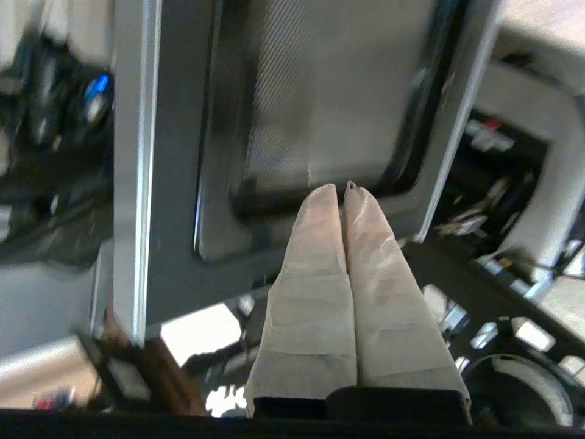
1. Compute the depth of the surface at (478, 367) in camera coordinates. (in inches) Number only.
13.9
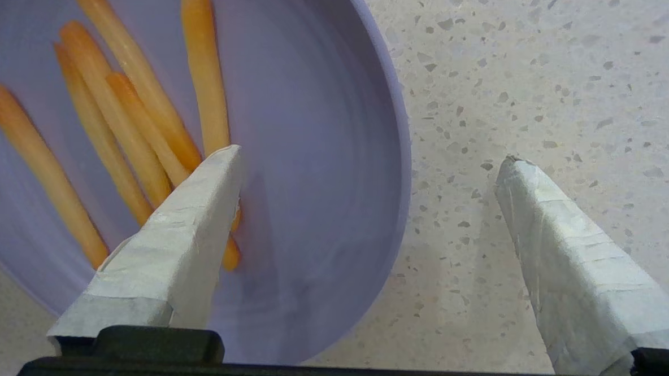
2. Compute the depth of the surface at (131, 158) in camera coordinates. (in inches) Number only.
6.0
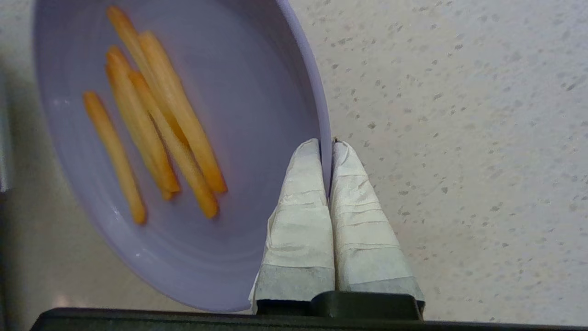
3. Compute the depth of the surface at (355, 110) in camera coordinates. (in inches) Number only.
6.9
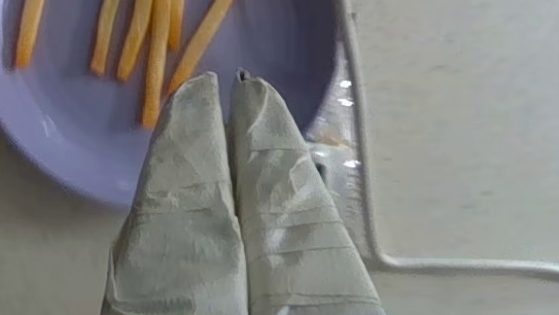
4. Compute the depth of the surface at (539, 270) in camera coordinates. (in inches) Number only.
17.2
